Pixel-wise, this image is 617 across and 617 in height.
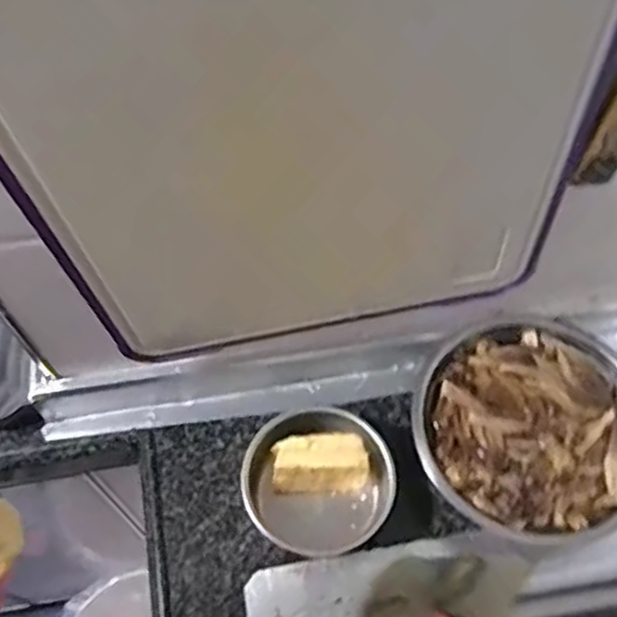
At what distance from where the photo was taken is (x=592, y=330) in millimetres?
670

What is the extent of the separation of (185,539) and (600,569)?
12.93 inches

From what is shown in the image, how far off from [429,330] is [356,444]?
0.116 m

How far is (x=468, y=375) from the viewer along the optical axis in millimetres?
600

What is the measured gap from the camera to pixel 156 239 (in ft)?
1.629

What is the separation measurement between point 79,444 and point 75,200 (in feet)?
0.842

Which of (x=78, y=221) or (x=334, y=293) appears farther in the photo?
(x=334, y=293)

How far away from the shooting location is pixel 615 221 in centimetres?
54.4

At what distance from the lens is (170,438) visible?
61.6 centimetres

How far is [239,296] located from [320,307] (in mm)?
71

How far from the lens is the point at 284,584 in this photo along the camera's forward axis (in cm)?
56.0

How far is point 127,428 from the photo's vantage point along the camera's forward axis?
628mm

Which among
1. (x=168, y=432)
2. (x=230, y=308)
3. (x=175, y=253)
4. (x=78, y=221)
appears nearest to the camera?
(x=78, y=221)

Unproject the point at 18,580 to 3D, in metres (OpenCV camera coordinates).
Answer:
(-0.484, 0.454, 1.199)

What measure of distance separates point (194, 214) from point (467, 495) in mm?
291

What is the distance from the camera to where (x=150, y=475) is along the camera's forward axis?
0.601 metres

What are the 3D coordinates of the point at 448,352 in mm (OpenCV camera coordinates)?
(115, 36, 602)

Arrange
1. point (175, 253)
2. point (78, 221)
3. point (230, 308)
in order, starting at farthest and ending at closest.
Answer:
point (230, 308) > point (175, 253) > point (78, 221)

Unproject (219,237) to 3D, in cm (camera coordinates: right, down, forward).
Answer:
(-6.4, -5.0, 52.1)

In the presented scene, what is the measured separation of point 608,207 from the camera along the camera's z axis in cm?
53.1

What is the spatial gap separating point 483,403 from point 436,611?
6.44 inches

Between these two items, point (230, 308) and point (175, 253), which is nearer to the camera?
point (175, 253)

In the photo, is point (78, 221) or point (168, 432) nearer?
point (78, 221)
